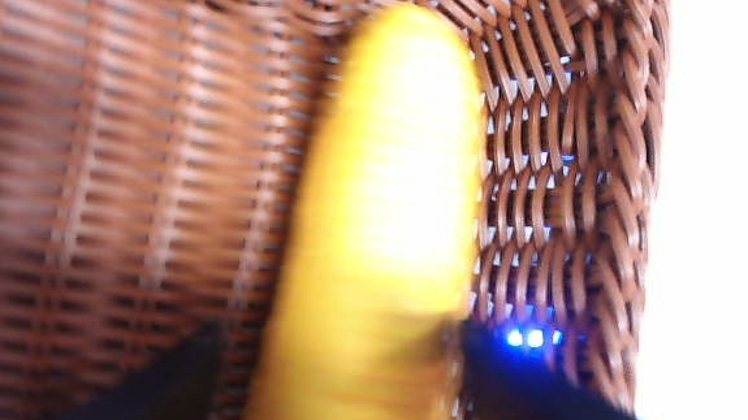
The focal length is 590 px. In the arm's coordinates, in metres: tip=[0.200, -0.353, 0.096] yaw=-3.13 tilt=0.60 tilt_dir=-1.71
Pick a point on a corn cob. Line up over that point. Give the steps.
Corn cob: pixel (377, 297)
Going straight down, the gripper lands at: (339, 338)
Error right in the image ≈ 0.009 m
Error up in the image ≈ 0.009 m
Image right, in the arm's axes = (cos(yaw), sin(yaw)) = (cos(-3.13), sin(-3.13)) = (-1.000, -0.012)
Image up, in the arm's axes = (-sin(yaw), cos(yaw)) = (0.012, -1.000)
Move = error right × image right + error up × image up = 0.009 × (-1.000, -0.012) + 0.009 × (0.012, -1.000) = (-0.009, -0.009) m
Goal = tip + move = (0.200, -0.353) + (-0.009, -0.009) = (0.191, -0.362) m
Distance to move = √((-0.009)² + (-0.009)²) = 0.013 m
Lined up before the move (within 0.02 m)? 0.013 < 0.02, so yes
